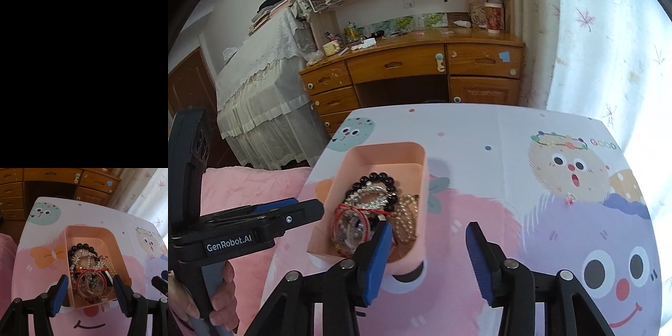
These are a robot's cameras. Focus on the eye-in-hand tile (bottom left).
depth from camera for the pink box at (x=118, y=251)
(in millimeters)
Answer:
228 millimeters
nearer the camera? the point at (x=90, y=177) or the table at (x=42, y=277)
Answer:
the table at (x=42, y=277)
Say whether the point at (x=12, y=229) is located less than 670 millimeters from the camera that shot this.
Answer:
nope
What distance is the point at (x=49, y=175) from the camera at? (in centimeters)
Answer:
57.5 centimeters
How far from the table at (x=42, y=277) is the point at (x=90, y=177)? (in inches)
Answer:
31.8 inches
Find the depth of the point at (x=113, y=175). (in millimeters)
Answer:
670 millimeters
